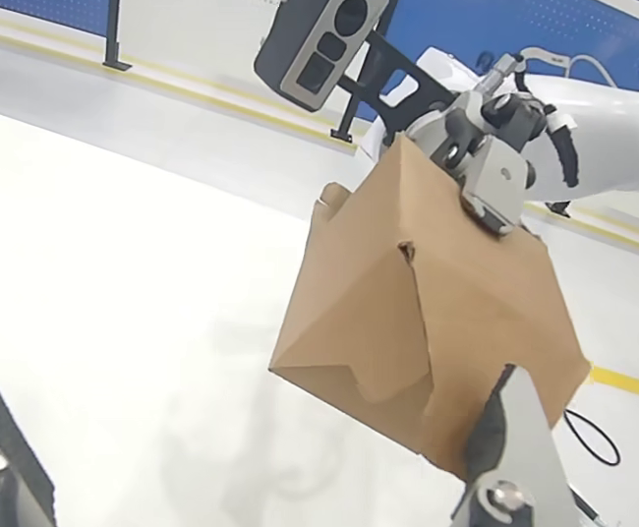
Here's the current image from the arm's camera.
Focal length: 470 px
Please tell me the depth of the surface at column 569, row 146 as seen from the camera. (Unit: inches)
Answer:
12.5 inches, roughly.
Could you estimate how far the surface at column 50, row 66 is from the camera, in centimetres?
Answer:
That's 253.5 centimetres.
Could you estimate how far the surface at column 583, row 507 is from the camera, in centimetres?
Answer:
113.6 centimetres, roughly.
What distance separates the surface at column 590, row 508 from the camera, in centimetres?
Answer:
Roughly 113.6 centimetres.
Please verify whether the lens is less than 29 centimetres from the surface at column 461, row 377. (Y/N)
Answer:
Y.
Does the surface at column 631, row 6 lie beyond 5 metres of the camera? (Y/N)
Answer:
N.
